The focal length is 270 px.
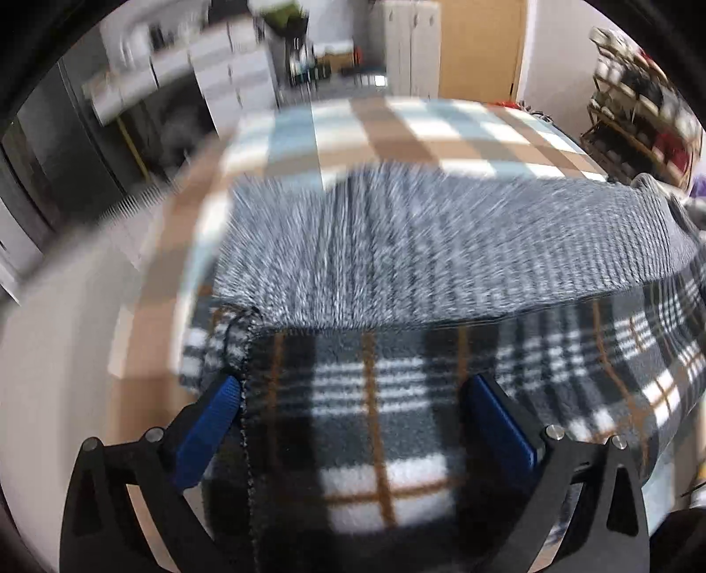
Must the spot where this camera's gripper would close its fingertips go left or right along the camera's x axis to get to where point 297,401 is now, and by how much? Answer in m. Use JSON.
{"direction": "left", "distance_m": 0.023}

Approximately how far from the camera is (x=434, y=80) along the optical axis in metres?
0.89

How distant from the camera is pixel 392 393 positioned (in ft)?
0.35

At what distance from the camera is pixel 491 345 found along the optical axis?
0.376ft

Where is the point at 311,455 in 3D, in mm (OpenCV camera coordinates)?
(-17, 62, 96)

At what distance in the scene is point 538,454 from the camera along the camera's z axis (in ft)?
0.18

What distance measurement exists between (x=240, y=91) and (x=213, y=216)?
1051mm

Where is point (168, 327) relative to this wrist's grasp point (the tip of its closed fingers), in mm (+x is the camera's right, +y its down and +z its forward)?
(-127, -17, 25)

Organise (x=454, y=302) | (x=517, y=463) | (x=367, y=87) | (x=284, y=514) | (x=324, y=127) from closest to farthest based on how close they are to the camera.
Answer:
(x=517, y=463)
(x=284, y=514)
(x=454, y=302)
(x=324, y=127)
(x=367, y=87)

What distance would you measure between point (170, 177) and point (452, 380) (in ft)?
4.96

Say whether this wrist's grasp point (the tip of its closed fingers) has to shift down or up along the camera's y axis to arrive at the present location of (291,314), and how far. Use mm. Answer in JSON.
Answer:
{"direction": "up", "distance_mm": 29}

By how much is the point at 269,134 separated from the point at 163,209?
6.68 inches

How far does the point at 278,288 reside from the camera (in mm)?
130

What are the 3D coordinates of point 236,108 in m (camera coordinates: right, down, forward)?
(-0.496, -0.827, 0.863)

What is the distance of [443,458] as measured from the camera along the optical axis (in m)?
0.09

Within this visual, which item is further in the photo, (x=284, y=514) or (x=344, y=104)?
(x=344, y=104)

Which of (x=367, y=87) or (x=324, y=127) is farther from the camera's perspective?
(x=367, y=87)

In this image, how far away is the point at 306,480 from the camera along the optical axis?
0.297 ft

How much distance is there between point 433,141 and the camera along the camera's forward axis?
25.8 centimetres

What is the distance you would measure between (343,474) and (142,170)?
162.5 centimetres

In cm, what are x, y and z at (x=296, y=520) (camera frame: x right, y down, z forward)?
(-2.2, 8.9, 8.1)

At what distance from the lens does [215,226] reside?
0.20 m

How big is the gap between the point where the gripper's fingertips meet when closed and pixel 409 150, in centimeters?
23.1

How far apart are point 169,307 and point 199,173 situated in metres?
0.20

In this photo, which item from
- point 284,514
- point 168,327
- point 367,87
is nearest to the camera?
point 284,514

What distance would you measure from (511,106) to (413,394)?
1.71 metres

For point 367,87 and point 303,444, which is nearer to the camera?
point 303,444
